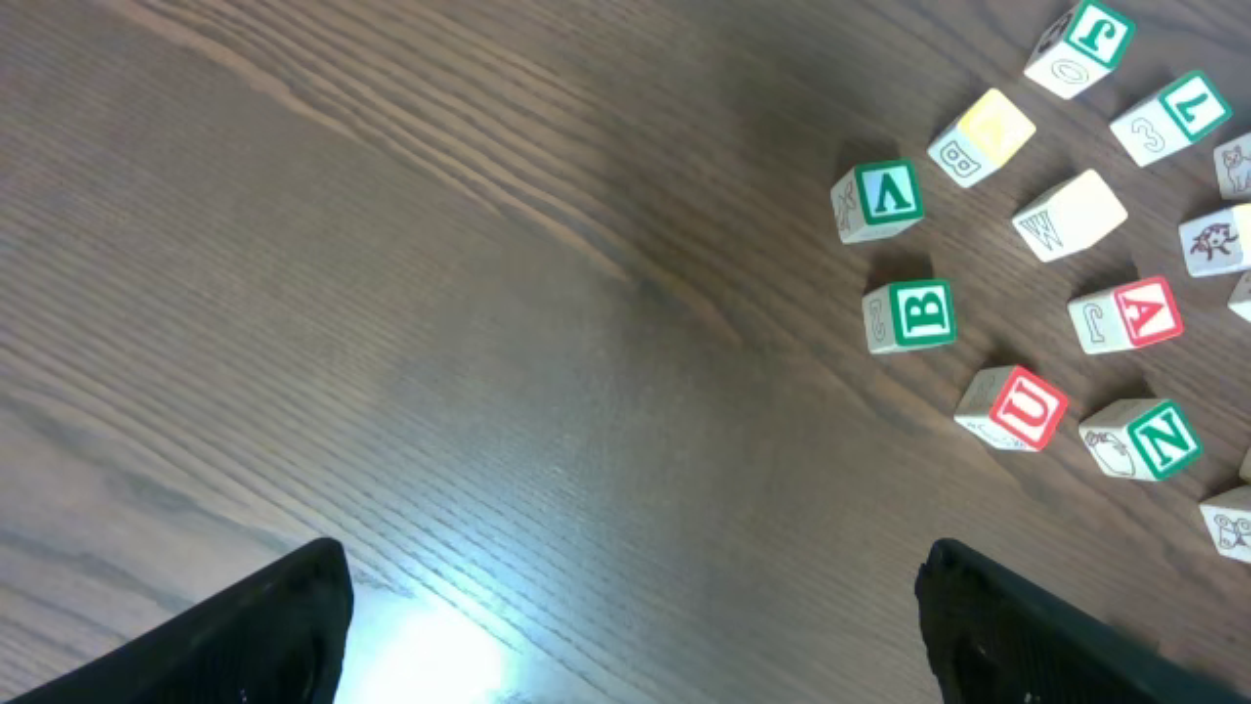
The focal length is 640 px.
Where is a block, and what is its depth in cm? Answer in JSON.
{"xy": [988, 133], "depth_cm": 30.7}
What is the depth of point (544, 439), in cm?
31.0
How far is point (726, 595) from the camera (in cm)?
30.7
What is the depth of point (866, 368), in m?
0.322
